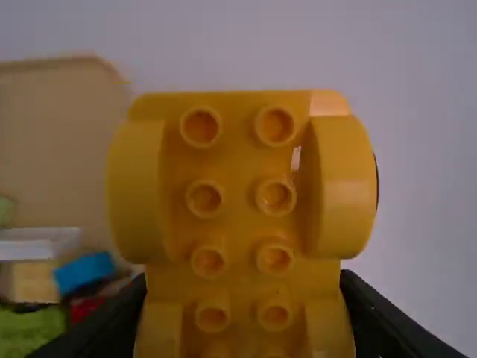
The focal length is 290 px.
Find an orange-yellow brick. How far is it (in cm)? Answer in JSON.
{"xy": [241, 233], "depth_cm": 7.0}
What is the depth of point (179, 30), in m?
0.259
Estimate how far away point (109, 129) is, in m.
0.254
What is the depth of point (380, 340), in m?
0.065
